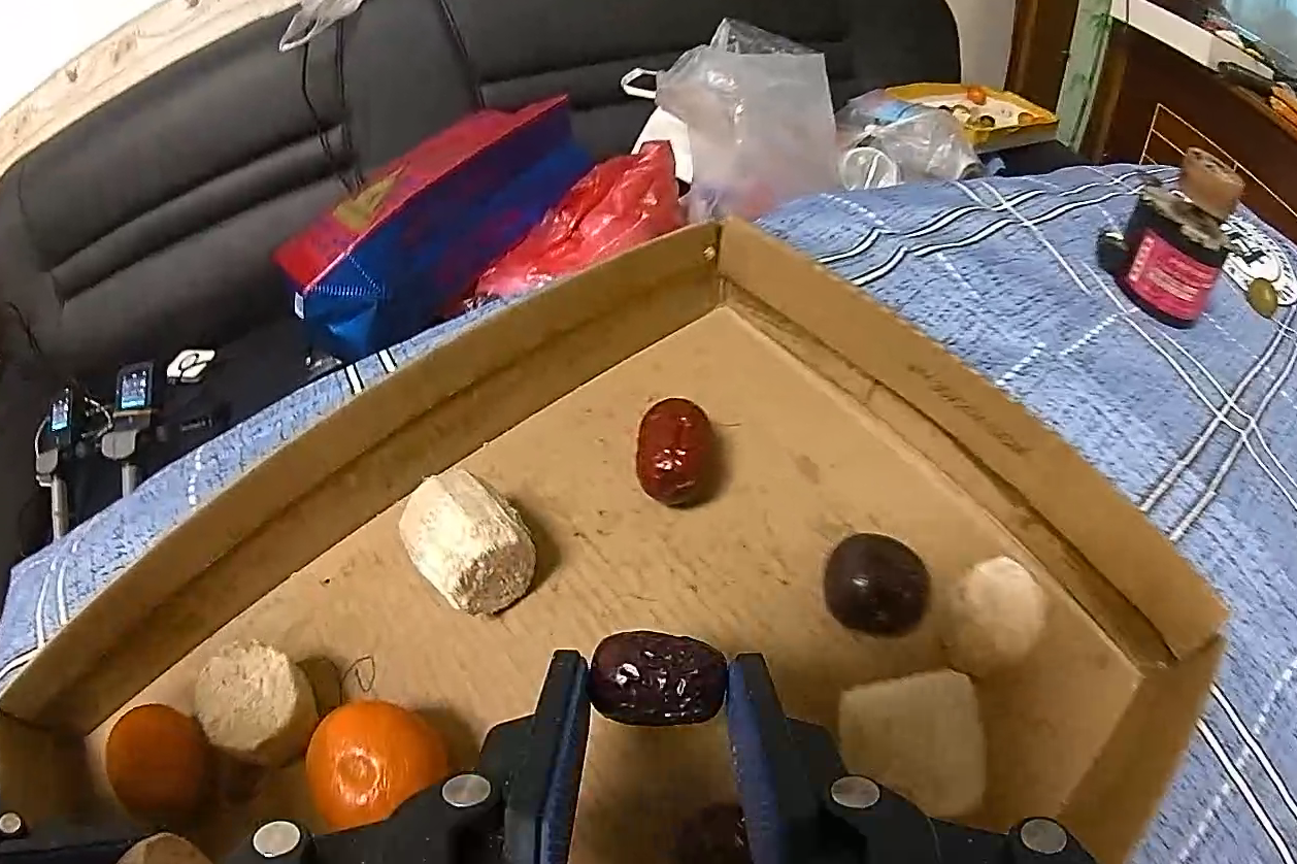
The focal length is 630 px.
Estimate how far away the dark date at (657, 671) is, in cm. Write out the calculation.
Physical size ~ 1.9 cm
Edges: (652, 728), (662, 632)
Apparent size = sqrt((662 - 652)**2 + (728 - 632)**2) = 97 px
Distance = focal length * physical size / apparent size = 630 * 1.9 / 97 = 12.3 cm
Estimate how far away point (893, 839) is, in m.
0.067
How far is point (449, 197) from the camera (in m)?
0.530
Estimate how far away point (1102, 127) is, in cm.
77.3
